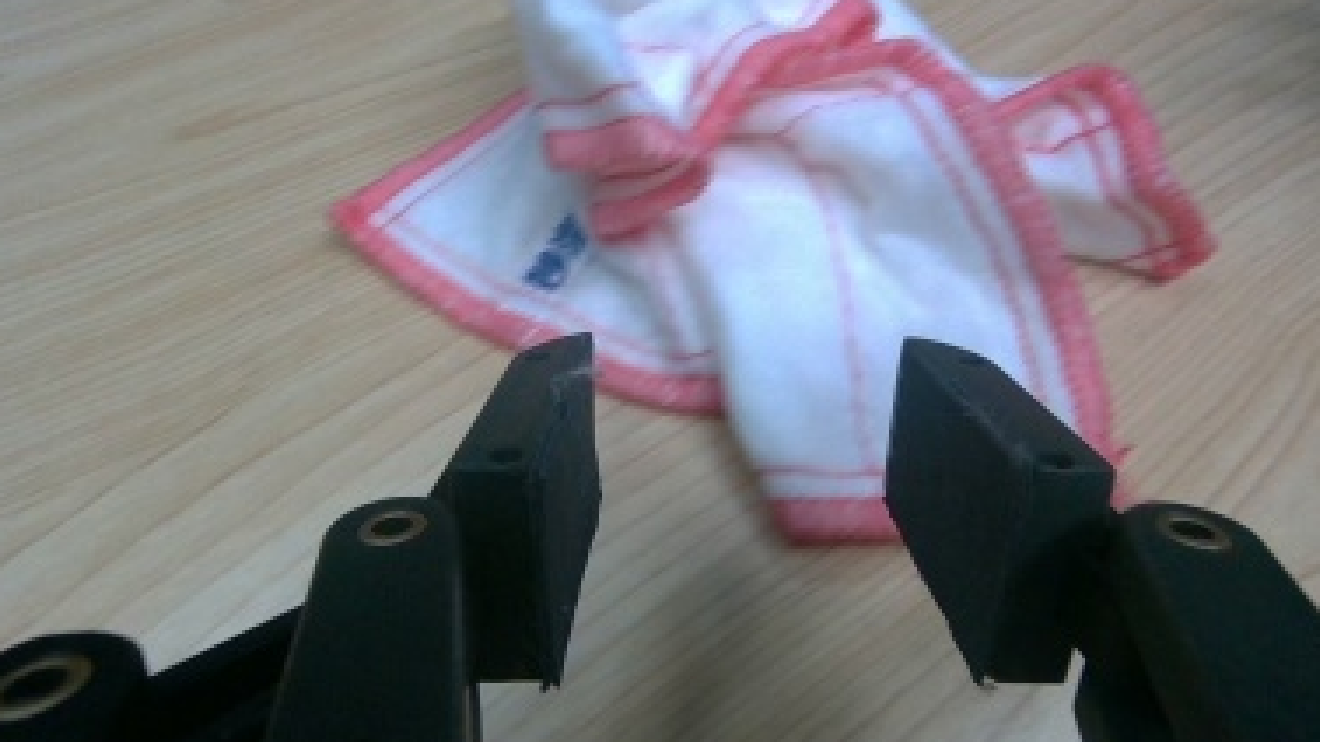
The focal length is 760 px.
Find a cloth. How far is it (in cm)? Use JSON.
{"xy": [754, 194], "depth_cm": 15.6}
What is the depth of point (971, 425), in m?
0.08
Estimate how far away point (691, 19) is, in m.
0.15
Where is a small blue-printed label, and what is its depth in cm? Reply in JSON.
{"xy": [565, 246], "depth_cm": 16.9}
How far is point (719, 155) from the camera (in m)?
0.16
